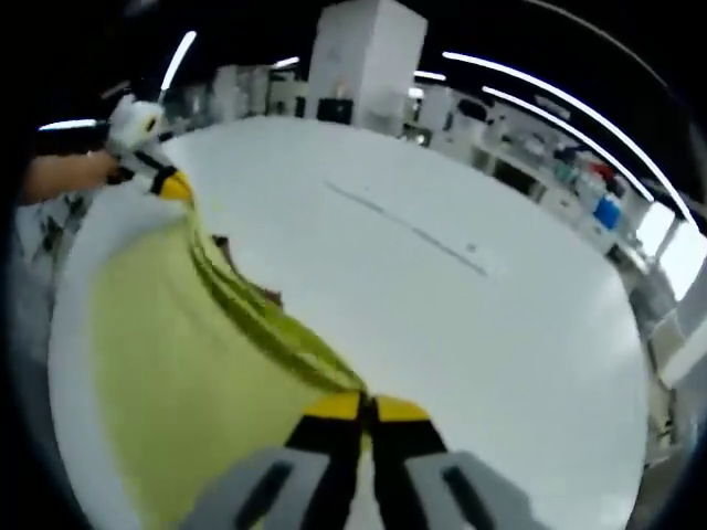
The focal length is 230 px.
> What is the true 3D distance from pixel column 354, row 97 to pixel column 264, row 134?
A: 550.4 cm
B: 193.1 cm
C: 273.8 cm
D: 388.2 cm
B
> Distance, pixel column 465, row 281 to pixel column 467, row 346?
A: 18.3 cm
B: 9.0 cm
B
> Guess how far pixel column 354, row 97 is from the lens.
A: 96.8 cm
B: 193.8 cm
C: 388.2 cm
D: 777.4 cm
B
> Tell me the distance from the viewpoint to pixel column 465, row 281.
A: 11.6 cm
B: 25.1 cm
B
> How far does the camera sit from pixel column 294, row 402?
A: 7.1 cm
B: 12.8 cm
B
